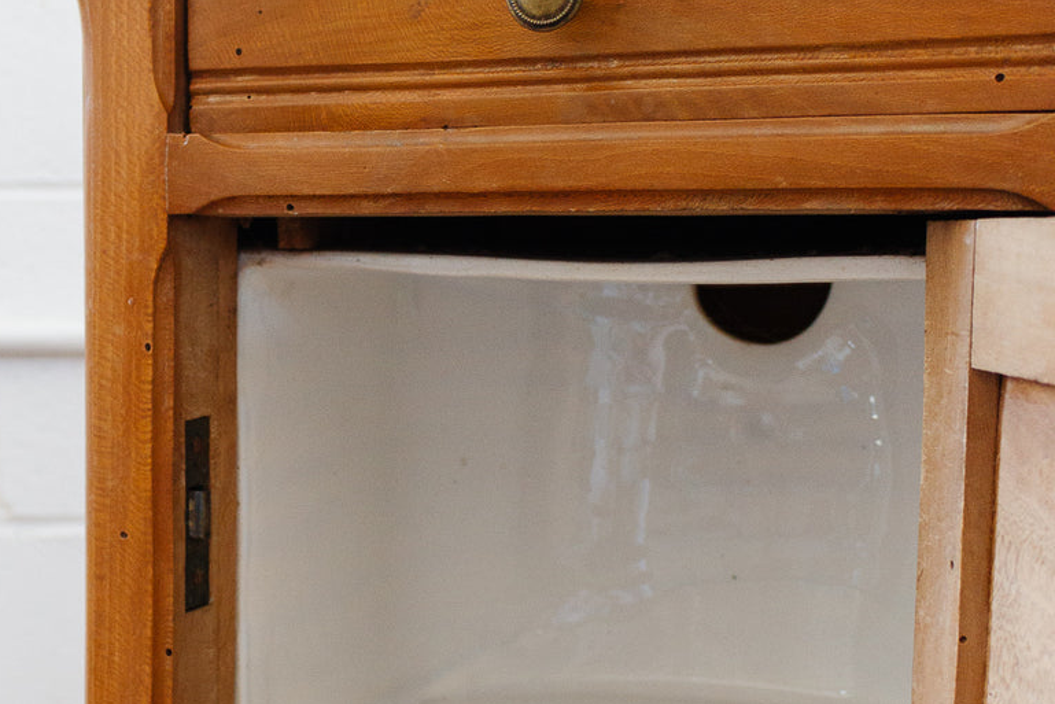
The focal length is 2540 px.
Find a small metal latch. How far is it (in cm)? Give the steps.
Pixel: (198, 512)
Edge pixels: (198, 419), (198, 608)
Apparent size = 608 − 419 = 189 px
Physical size ≈ 7.2 cm
Distance from the camera = focal length × physical size / apparent size = 2540 × 7.2 / 189 = 96.8 cm
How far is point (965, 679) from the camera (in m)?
0.842
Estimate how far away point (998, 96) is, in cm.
83.2
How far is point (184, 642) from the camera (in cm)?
96.2
